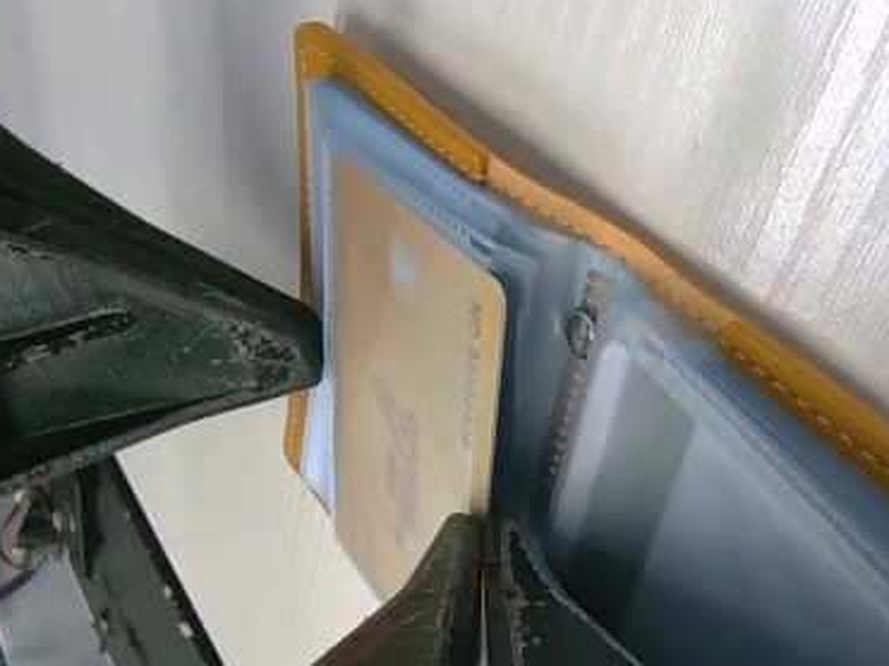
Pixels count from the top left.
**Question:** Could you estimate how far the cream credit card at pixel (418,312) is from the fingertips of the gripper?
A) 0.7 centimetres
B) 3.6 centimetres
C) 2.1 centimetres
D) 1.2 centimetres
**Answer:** B)

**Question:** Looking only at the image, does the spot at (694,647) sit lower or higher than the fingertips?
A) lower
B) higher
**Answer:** A)

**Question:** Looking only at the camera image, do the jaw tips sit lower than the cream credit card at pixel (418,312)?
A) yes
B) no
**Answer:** A)

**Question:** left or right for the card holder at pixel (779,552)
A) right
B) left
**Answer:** A)

